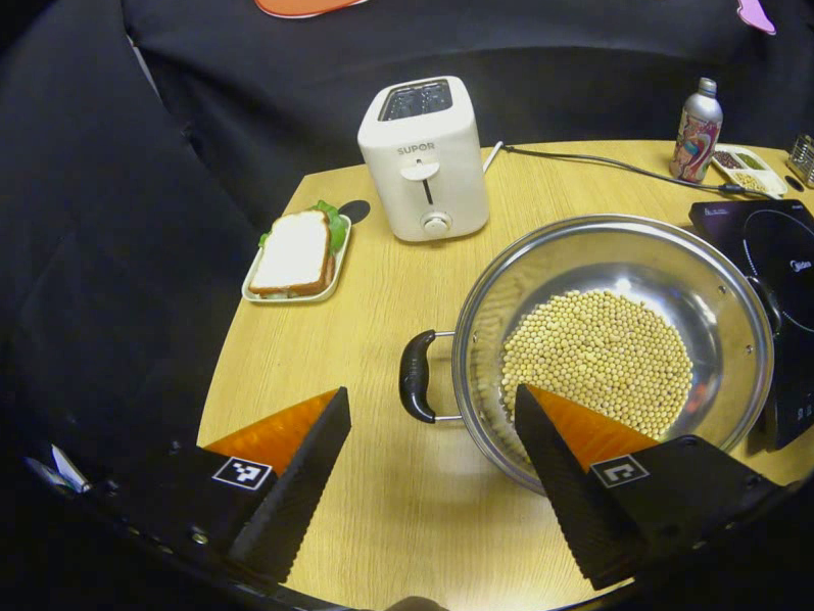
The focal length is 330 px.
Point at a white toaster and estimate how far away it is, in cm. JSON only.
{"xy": [420, 143], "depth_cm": 27.7}
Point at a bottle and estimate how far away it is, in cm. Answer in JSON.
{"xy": [691, 133], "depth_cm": 31.2}
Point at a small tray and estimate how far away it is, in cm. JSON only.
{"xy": [247, 294], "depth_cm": 34.5}
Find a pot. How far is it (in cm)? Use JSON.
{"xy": [619, 253], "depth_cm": 26.2}
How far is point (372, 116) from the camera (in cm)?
32.9
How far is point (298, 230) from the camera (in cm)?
38.1
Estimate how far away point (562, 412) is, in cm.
11.0
